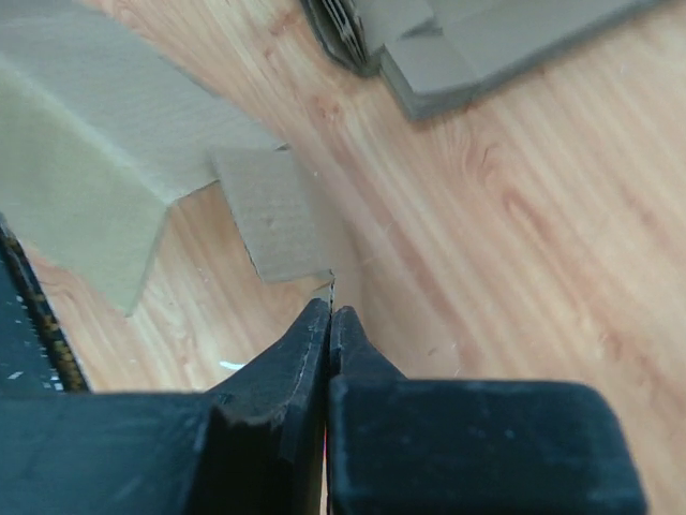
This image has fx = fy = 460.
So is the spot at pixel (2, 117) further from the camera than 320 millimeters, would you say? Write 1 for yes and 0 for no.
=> 0
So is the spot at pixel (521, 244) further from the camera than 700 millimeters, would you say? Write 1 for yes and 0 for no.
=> 0
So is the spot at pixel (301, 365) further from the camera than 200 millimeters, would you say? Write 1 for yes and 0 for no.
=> 0
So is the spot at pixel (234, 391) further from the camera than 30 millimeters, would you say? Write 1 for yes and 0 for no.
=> 1
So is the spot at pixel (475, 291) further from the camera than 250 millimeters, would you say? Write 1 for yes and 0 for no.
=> 1
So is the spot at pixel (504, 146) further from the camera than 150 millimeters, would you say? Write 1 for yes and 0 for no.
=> 1
